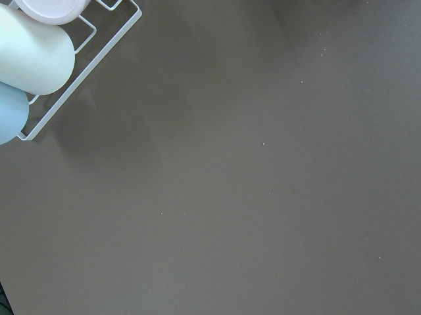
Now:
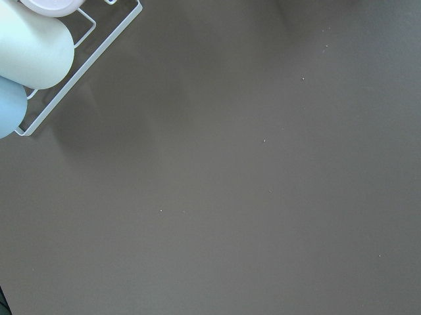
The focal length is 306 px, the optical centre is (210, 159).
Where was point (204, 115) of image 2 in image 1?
[204, 118]
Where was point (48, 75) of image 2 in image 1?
[49, 81]
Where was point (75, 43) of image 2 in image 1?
[75, 49]
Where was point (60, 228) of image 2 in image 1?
[62, 231]
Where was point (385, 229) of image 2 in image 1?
[385, 231]
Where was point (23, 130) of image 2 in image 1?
[25, 135]
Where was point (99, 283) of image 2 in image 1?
[101, 286]
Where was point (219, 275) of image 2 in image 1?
[219, 278]
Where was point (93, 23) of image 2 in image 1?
[94, 29]
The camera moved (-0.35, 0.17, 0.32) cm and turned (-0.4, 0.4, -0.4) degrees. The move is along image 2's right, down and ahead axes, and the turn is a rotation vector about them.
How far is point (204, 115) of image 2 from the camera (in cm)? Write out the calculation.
Match in image 1: (204, 118)
Lens distortion: small
With the camera's turn undone = (204, 118) rotated by (0.4, -0.4, 0.4) degrees = (202, 116)
Shift in x = 202 - 204 = -2 px, too small to triangulate
Depth by eye ≈ 38.7 cm
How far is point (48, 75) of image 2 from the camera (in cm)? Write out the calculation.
Match in image 1: (49, 81)
Lens distortion: small
With the camera's turn undone = (49, 81) rotated by (0.4, -0.4, 0.4) degrees = (47, 77)
Shift in y = 77 - 75 = 2 px, too small to triangulate
Depth by eye ≈ 29.6 cm
